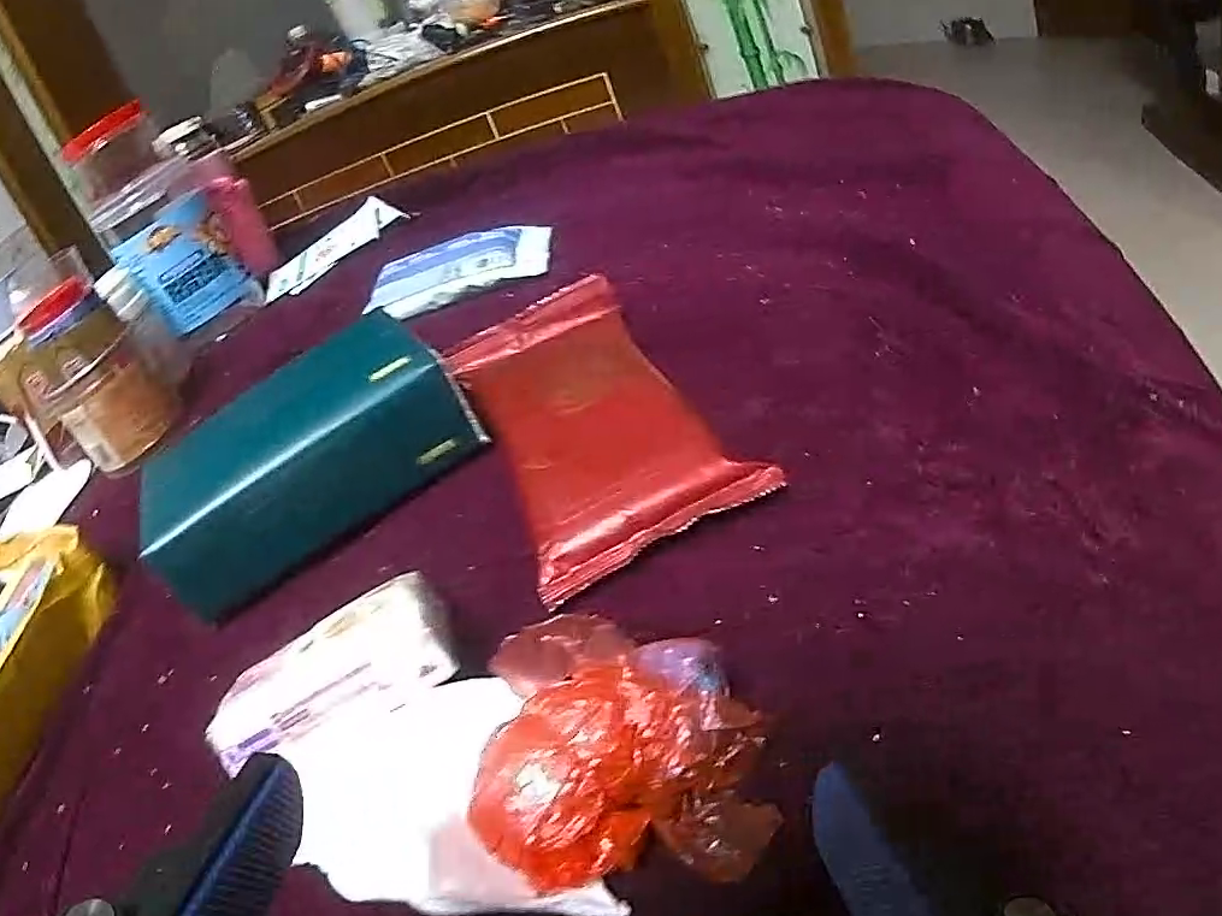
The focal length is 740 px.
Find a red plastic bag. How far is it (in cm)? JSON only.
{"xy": [607, 755], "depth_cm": 15.7}
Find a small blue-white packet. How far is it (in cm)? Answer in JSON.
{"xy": [479, 260], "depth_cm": 43.5}
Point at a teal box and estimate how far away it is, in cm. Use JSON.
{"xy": [366, 418], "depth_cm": 27.5}
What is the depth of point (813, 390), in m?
0.268
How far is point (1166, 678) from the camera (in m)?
0.141
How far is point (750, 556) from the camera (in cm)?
22.3
